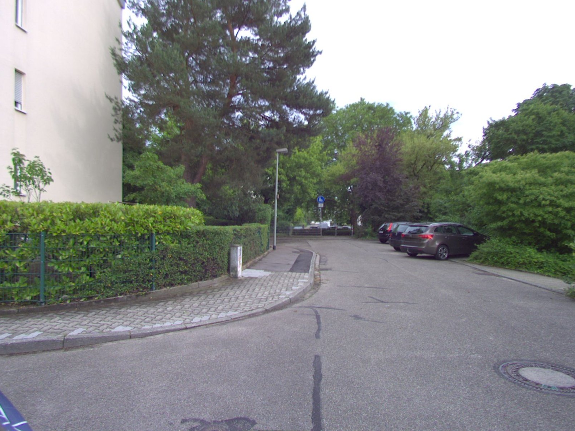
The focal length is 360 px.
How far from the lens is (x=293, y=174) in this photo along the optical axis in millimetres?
26949

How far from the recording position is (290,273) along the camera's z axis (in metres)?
9.87

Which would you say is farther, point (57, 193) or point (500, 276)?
point (57, 193)

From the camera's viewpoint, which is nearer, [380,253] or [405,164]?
[380,253]

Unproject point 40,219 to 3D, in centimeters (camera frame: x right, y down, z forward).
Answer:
(-399, 7, 563)

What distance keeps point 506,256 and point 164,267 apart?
12.1 m

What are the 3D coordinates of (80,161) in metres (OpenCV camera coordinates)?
(-9.01, -2.29, 15.26)

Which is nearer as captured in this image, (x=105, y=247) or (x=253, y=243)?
(x=105, y=247)

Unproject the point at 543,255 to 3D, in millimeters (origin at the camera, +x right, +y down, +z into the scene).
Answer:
(8920, 1346, 12836)

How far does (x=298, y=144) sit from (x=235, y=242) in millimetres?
10363

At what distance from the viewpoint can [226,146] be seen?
14.5 m

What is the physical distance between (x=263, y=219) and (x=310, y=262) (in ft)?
11.2

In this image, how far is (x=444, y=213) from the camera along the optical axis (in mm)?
24511

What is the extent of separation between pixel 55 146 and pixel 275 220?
937cm

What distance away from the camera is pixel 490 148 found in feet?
95.7

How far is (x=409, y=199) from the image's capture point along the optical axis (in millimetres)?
27848

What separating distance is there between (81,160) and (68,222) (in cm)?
1100

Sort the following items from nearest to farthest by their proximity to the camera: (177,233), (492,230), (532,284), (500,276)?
(177,233)
(532,284)
(500,276)
(492,230)

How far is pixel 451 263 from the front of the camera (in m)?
13.9

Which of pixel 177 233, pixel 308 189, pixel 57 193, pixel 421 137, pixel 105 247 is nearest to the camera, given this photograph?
pixel 105 247

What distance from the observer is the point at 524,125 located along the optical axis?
27.8m

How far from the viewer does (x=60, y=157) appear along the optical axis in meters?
13.9

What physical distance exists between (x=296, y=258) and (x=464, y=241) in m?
7.08
